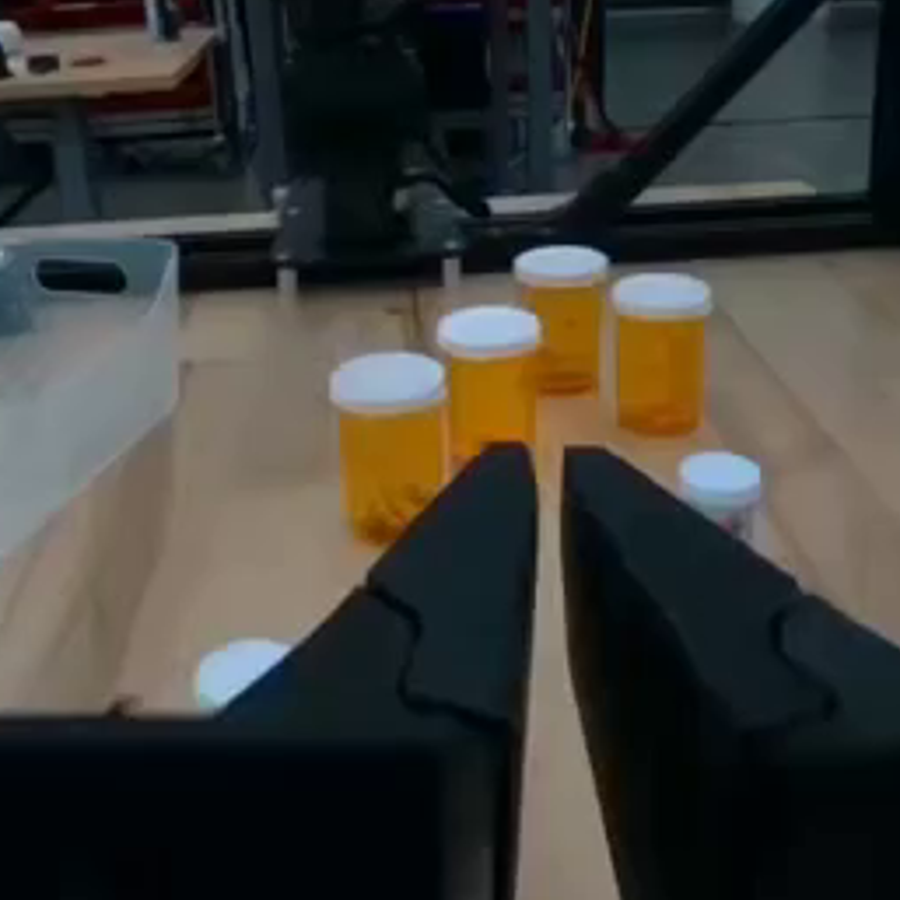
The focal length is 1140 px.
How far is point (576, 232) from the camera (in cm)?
77.1
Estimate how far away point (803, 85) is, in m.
4.890
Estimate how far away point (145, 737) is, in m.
0.036
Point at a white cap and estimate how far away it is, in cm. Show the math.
Pixel: (488, 330)
Opposite edges: (439, 332), (541, 332)
Apparent span = 541 - 439 = 102 px
Physical span ≈ 4.3 cm
Depth = focal length × physical span / apparent span = 1140 × 4.3 / 102 = 48.1 cm
